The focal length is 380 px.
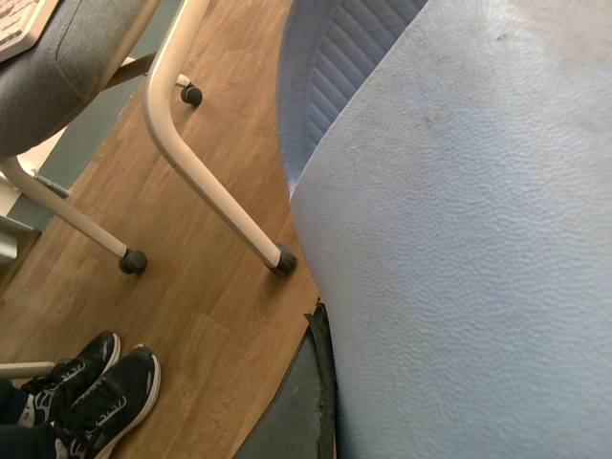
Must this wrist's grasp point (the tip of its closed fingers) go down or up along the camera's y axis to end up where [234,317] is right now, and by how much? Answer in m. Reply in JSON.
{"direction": "down", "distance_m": 0.130}

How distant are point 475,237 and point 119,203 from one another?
3.809ft

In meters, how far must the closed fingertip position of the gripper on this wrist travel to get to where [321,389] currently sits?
0.037

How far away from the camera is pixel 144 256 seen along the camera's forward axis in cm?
86.3

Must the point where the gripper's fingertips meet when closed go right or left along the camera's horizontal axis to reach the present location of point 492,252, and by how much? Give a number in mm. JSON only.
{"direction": "right", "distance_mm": 19}

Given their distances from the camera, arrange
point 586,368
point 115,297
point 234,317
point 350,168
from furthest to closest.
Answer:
point 115,297
point 234,317
point 350,168
point 586,368

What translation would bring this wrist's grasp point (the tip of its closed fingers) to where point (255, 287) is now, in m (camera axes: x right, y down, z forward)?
(-0.100, 0.075, 0.598)

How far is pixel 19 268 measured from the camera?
1.221 metres

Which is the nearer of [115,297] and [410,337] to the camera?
[410,337]

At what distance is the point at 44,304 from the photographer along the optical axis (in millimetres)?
1045

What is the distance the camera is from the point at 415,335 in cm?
6.2

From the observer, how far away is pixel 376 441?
0.064 metres

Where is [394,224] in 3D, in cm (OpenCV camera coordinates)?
(1.5, -0.2, 6.5)

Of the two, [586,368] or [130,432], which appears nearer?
[586,368]

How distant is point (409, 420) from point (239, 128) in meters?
0.933

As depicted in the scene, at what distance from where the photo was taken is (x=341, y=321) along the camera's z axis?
7.5cm

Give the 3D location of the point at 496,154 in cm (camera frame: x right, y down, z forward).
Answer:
(2.9, -1.2, 5.8)

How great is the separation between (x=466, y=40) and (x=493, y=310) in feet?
0.144

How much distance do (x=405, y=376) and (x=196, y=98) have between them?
112.6 cm

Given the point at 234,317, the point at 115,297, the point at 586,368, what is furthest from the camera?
the point at 115,297

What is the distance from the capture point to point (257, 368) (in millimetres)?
624

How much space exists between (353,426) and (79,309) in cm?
106.0

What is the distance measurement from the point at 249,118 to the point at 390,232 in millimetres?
923

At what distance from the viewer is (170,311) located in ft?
2.571

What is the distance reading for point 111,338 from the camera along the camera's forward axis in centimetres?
76.7

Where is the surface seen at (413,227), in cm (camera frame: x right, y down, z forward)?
(1.8, -0.1, 6.3)

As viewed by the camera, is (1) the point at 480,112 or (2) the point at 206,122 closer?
(1) the point at 480,112
